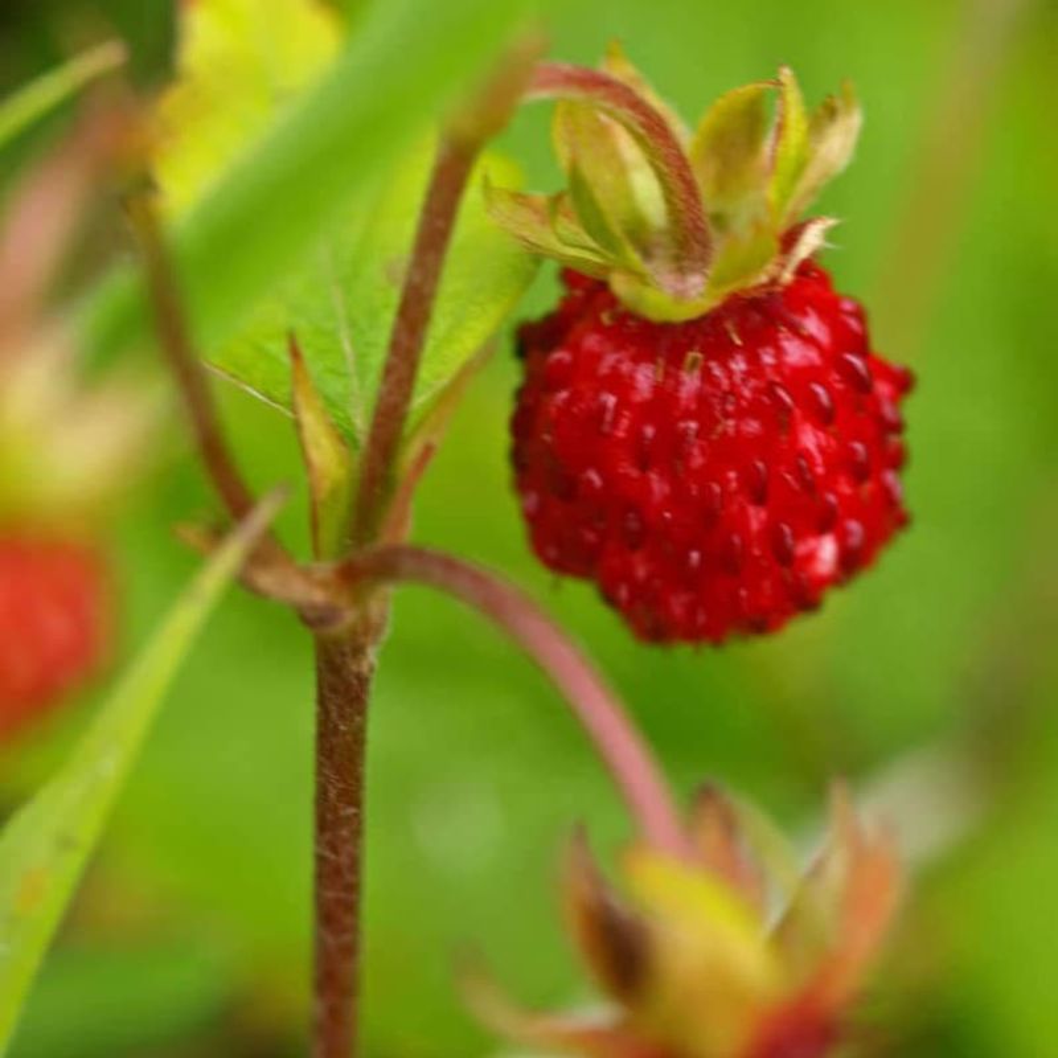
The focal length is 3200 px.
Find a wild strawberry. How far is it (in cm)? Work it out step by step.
Pixel: (698, 363)
Endpoints: (615, 53), (734, 632)
Apparent size = sqrt((734 - 615)^2 + (632 - 53)^2) = 591 px
Actual size: about 1.9 cm
Depth = focal length * actual size / apparent size = 3200 * 1.9 / 591 = 10.3 cm
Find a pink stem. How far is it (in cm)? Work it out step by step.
Pixel: (554, 664)
Endpoints: (393, 545), (687, 841)
Apparent size = sqrt((687 - 393)^2 + (841 - 545)^2) = 417 px
Actual size: about 1.3 cm
Depth = focal length * actual size / apparent size = 3200 * 1.3 / 417 = 10.0 cm
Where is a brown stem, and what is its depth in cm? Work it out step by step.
Pixel: (430, 271)
Endpoints: (355, 541), (521, 41)
Apparent size = sqrt((521 - 355)^2 + (541 - 41)^2) = 527 px
Actual size: about 1.5 cm
Depth = focal length * actual size / apparent size = 3200 * 1.5 / 527 = 9.1 cm
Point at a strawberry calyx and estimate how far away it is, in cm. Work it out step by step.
Pixel: (681, 185)
Endpoints: (488, 199), (845, 164)
Apparent size = sqrt((845 - 488)^2 + (199 - 164)^2) = 359 px
Actual size: about 1.1 cm
Depth = focal length * actual size / apparent size = 3200 * 1.1 / 359 = 9.8 cm
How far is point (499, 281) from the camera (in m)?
0.098
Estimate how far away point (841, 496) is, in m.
0.103
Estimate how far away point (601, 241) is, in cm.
9.6
